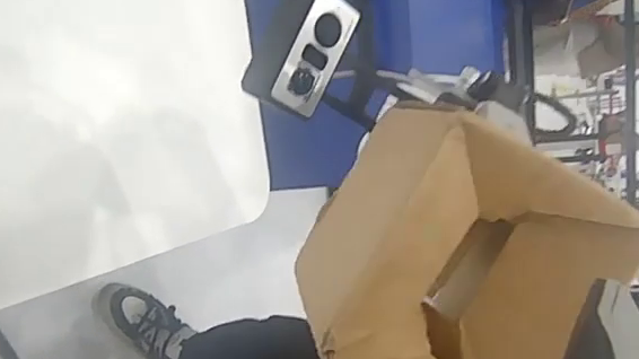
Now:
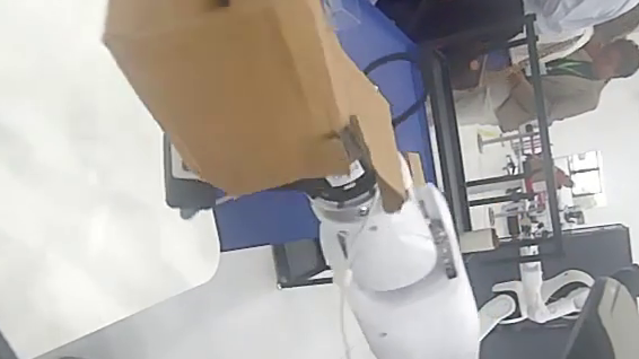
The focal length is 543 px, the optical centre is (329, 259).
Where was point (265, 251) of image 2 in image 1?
[318, 193]
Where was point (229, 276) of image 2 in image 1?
[278, 216]
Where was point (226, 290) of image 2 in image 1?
[274, 231]
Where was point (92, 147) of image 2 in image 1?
[143, 63]
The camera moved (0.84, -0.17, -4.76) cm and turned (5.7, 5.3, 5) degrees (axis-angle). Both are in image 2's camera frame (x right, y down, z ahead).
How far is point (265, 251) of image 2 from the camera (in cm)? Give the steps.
Match in image 1: (318, 193)
Lens distortion: small
Corrected for the turn = (318, 193) rotated by (-5.7, -5.3, -5) degrees = (264, 250)
Parallax in x = 264 − 265 = -1 px, too small to triangulate
Depth by eye ≈ 217.7 cm
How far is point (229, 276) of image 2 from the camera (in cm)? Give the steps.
Match in image 1: (278, 216)
Lens distortion: small
Corrected for the turn = (278, 216) rotated by (-5.7, -5.3, -5) degrees = (226, 277)
Parallax in x = 226 − 229 = -3 px, too small to triangulate
Depth by eye ≈ 191.8 cm
